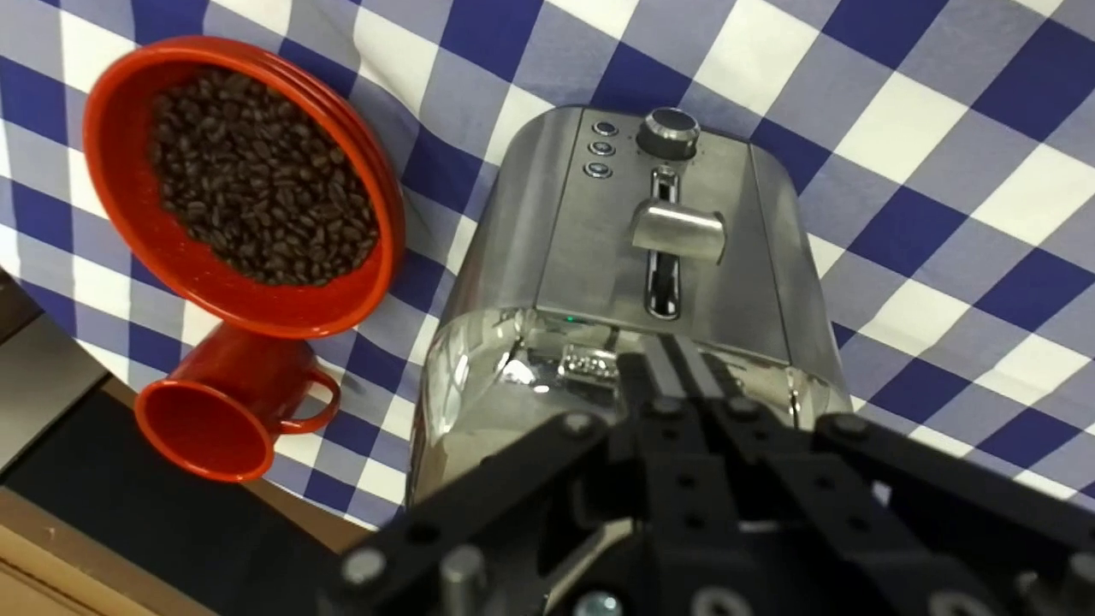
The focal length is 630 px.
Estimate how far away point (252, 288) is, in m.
0.376
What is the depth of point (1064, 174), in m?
0.297
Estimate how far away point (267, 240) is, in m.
0.360
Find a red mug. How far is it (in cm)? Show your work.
Position in the image: (257, 377)
Endpoints: (192, 350), (273, 446)
Apparent size = sqrt((273 - 192)^2 + (446 - 350)^2) = 126 px
True size ≈ 8.1 cm
Depth = focal length * true size / apparent size = 630 * 8.1 / 126 = 40.5 cm
